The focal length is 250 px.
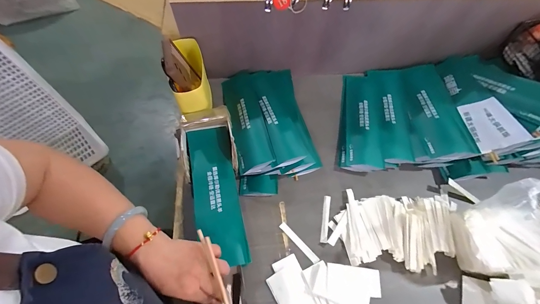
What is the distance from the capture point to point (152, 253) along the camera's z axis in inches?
13.36

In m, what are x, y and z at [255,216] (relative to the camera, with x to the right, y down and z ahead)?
(-0.029, 0.125, 0.482)

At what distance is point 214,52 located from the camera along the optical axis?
59.0 cm

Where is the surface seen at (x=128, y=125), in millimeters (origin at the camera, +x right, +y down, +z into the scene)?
(-773, -142, 1368)

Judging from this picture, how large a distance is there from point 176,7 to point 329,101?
385 millimetres

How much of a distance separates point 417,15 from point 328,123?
286 millimetres

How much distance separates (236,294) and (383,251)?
10.57 inches

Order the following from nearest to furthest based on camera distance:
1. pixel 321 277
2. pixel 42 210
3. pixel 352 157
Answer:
pixel 42 210
pixel 321 277
pixel 352 157

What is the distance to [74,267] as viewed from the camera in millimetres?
223

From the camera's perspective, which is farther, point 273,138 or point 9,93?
point 9,93

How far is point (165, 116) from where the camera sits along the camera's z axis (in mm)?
1407

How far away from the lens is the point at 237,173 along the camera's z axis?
509 millimetres

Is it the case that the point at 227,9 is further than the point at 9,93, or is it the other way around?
the point at 9,93

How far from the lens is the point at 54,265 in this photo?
8.20 inches

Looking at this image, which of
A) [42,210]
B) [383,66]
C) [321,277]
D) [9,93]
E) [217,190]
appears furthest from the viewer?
[9,93]

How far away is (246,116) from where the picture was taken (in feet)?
1.806

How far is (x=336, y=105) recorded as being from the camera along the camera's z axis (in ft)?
2.002

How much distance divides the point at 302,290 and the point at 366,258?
0.419 feet

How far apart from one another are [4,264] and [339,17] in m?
0.607

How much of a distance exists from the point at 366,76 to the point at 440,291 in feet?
1.628

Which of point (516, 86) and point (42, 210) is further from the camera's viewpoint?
point (516, 86)

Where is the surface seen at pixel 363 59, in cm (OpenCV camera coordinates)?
(23.4, -23.1, 62.4)

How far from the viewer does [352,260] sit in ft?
1.476
